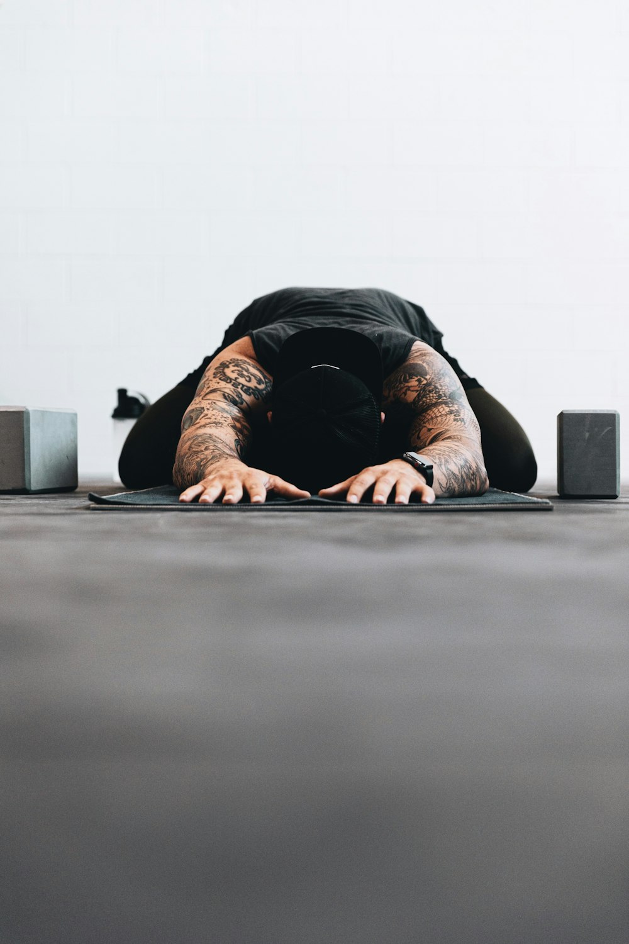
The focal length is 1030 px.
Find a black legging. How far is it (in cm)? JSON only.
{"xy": [172, 407], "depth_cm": 191.9}
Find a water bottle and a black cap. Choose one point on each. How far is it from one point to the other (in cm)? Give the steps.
Water bottle: pixel (126, 421), depth: about 226.1 cm
Black cap: pixel (326, 407), depth: about 146.5 cm
Difference across the image: about 43.3 cm
Depth difference = 226.1 - 146.5 = 79.6 cm
Distance = sqrt(difference across the image^2 + depth difference^2) = sqrt(43.3^2 + 79.6^2) = 90.6 cm
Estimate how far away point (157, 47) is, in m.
2.70
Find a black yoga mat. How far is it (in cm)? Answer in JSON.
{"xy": [307, 504], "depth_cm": 132.9}
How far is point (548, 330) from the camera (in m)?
2.74
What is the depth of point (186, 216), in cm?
270.7
